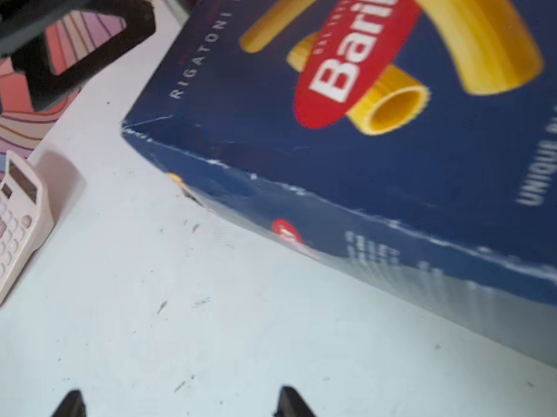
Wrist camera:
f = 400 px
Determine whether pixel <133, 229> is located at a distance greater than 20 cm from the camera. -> yes
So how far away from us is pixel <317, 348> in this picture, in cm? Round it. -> 26 cm
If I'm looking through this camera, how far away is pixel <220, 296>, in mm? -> 291 mm
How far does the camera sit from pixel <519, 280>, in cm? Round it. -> 11 cm
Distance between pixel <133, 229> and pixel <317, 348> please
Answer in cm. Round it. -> 19 cm
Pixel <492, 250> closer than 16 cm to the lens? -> yes
